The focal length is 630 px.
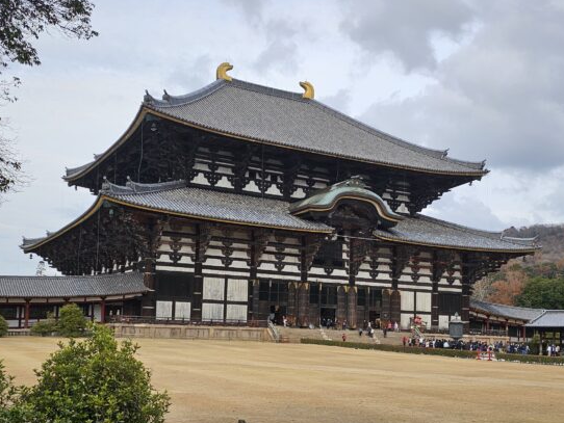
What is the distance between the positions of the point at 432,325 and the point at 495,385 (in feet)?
84.7

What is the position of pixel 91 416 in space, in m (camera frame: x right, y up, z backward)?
(-1.60, -1.72, -5.26)

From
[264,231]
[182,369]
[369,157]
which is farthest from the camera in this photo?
[369,157]

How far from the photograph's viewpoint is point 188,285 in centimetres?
3643

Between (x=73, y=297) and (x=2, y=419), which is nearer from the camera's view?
(x=2, y=419)

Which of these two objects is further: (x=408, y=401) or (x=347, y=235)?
(x=347, y=235)

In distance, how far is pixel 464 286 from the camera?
4479 centimetres

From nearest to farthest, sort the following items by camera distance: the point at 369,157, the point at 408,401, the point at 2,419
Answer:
the point at 2,419 → the point at 408,401 → the point at 369,157

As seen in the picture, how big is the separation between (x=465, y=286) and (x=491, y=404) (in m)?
32.8

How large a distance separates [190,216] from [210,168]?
776 cm

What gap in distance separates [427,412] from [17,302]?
34082mm

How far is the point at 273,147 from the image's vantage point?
41.6 meters

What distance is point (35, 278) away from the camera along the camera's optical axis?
133 ft

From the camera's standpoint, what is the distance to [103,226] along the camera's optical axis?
4236cm

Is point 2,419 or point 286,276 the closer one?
point 2,419

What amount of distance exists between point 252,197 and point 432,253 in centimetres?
1312

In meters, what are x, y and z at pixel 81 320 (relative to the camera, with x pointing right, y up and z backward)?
(-10.23, -5.65, -32.69)

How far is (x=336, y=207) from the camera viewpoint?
40.2 metres

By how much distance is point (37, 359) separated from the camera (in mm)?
20659

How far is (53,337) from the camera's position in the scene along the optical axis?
3362cm

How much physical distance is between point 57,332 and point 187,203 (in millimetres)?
9883

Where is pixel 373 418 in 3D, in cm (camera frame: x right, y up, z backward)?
(163, -372, -1093)

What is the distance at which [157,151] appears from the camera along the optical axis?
42.3 metres
